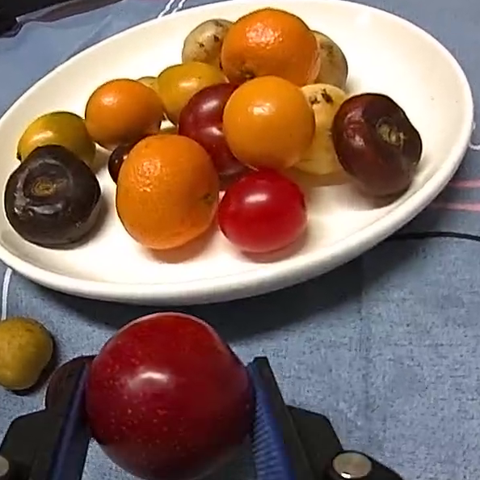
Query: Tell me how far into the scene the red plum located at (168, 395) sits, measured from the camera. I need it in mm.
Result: 98 mm.
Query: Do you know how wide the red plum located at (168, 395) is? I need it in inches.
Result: 1.4 in.
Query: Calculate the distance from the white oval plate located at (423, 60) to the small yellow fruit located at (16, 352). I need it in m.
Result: 0.237 m.
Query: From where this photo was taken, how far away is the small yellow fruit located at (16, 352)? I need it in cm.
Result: 17.5 cm.
